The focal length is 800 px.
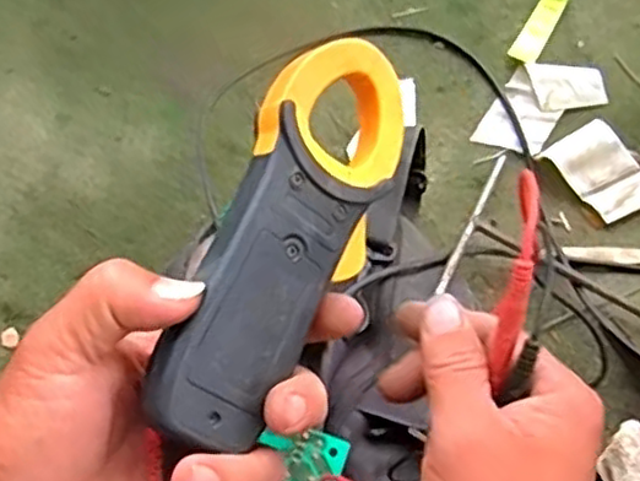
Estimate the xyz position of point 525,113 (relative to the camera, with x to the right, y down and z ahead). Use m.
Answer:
(0.184, -0.113, 0.710)

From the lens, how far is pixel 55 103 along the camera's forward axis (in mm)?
742

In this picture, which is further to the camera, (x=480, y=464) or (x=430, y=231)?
(x=430, y=231)

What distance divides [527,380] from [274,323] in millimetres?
104

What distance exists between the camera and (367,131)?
35.0 centimetres

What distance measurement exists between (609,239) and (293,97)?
445 mm

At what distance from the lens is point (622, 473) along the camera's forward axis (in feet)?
1.765

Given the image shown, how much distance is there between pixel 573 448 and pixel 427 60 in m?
0.507

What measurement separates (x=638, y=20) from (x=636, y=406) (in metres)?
0.358

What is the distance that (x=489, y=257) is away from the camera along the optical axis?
0.667 meters

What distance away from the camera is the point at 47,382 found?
0.279 m

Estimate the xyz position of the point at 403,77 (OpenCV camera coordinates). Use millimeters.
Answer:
(77, -149, 734)

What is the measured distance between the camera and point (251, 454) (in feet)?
0.965

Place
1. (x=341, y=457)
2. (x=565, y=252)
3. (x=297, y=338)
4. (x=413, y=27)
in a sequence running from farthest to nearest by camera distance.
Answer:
(x=413, y=27) > (x=565, y=252) > (x=341, y=457) > (x=297, y=338)

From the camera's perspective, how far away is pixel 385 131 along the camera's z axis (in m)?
0.350

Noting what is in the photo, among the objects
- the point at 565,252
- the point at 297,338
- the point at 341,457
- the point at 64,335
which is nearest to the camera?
the point at 64,335

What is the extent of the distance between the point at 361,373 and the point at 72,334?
0.313 meters

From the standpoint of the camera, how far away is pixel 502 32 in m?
0.738

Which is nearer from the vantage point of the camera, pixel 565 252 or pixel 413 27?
pixel 565 252

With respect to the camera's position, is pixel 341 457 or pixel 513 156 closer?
pixel 341 457

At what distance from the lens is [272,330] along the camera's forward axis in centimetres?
30.7

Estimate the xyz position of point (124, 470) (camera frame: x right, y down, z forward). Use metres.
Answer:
(-0.076, 0.090, 0.310)

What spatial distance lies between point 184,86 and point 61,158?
0.129 metres
